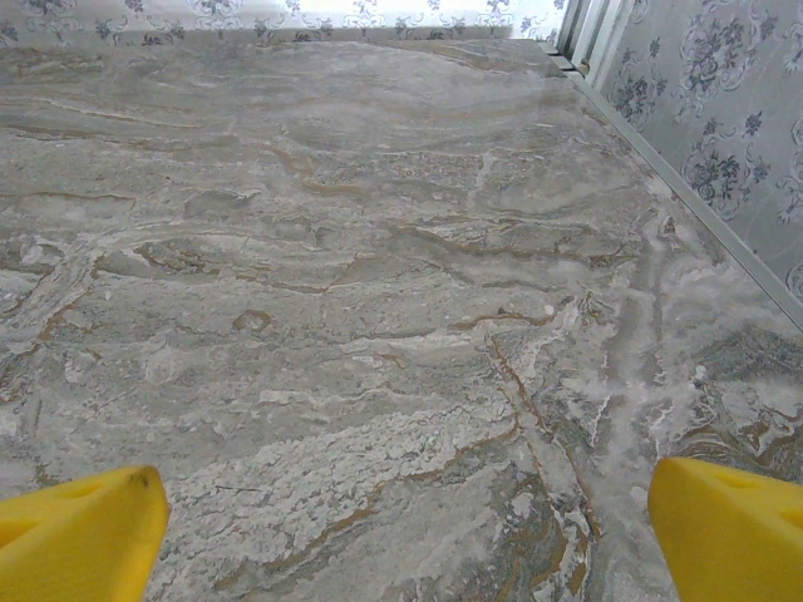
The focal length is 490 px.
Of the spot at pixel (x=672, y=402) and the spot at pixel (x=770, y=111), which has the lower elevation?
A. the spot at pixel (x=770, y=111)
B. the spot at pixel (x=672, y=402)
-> B
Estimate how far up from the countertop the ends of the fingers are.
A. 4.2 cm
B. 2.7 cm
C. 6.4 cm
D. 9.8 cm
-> C
